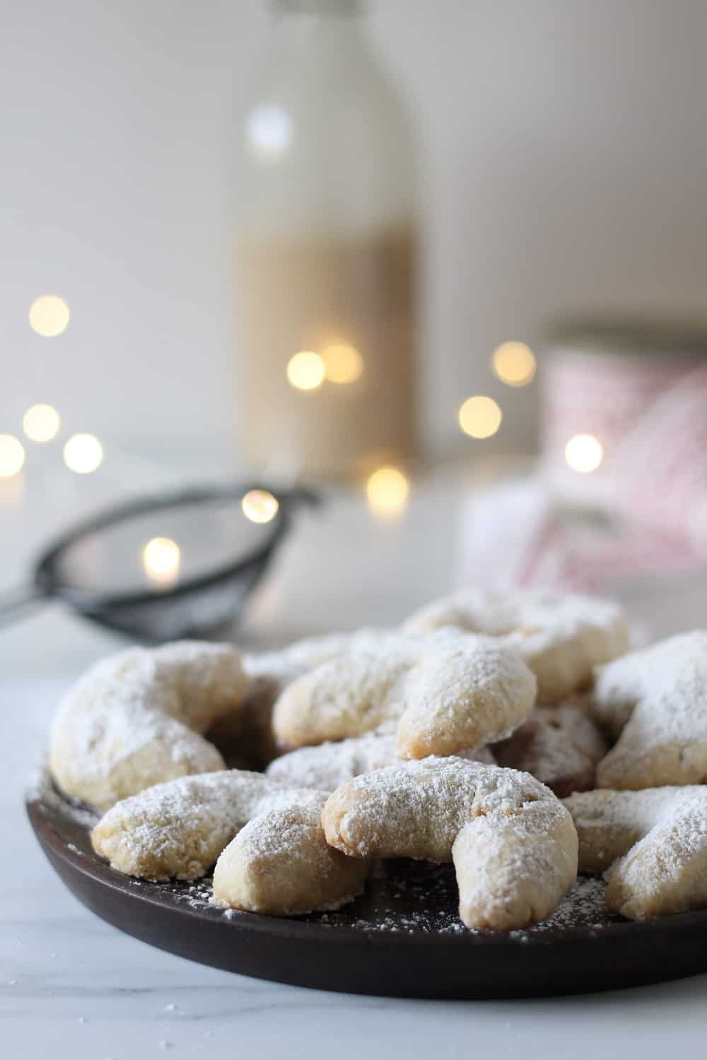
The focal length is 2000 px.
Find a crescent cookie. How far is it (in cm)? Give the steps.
Location: (235, 837)
Edge pixels: (104, 816), (367, 869)
Apparent span = √((367 − 104)² + (869 − 816)²) = 268 px
Real span ≈ 5.9 cm
Depth = focal length × real span / apparent span = 2000 × 5.9 / 268 = 44.0 cm
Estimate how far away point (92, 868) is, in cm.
44.6
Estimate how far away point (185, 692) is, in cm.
50.5
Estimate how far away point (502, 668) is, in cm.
46.0
